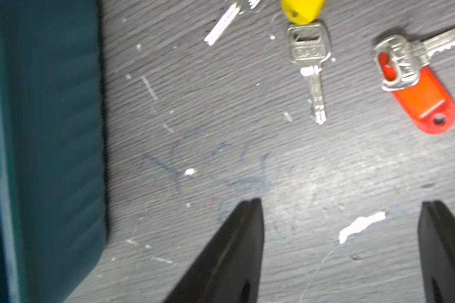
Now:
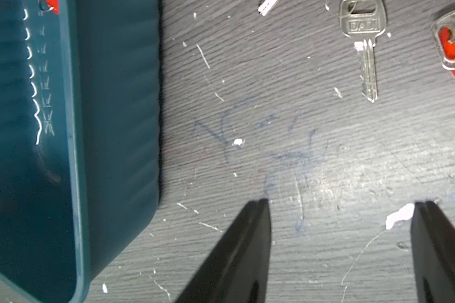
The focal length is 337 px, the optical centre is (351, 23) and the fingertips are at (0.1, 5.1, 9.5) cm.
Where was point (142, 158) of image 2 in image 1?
[87, 197]
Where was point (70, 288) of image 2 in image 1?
out of view
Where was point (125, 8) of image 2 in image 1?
[60, 41]
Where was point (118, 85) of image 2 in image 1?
[55, 123]
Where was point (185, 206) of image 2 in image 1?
[136, 242]
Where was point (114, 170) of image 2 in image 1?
[55, 211]
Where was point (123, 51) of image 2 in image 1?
[60, 88]
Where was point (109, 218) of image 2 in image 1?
[51, 262]
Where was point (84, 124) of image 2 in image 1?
[16, 162]
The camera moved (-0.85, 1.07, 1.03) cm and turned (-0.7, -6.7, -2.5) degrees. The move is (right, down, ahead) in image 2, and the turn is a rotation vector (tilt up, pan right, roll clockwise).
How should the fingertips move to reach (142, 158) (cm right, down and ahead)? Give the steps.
Same point in image 1: (87, 197)
Lens distortion: small, but non-square pixels can throw off triangulation
Estimated depth ≈ 22.2 cm
Right of the camera ≈ -13.7 cm
Down from the camera ≈ 8.3 cm
From the fingertips = (right, down, depth) - fingertips = (-13.7, 8.3, 22.2) - (0.1, 5.1, 9.5) = (-13.8, 3.2, 12.7) cm
Between the fingers? no
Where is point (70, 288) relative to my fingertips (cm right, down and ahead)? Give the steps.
Same point in image 1: out of view, so can't triangulate
Estimated depth ≈ 22.2 cm
Right of the camera ≈ -18.5 cm
Down from the camera ≈ 16.3 cm
From the fingertips = (right, down, depth) - fingertips = (-18.5, 16.3, 22.2) - (0.1, 5.1, 9.5) = (-18.6, 11.2, 12.7) cm
Between the fingers? no
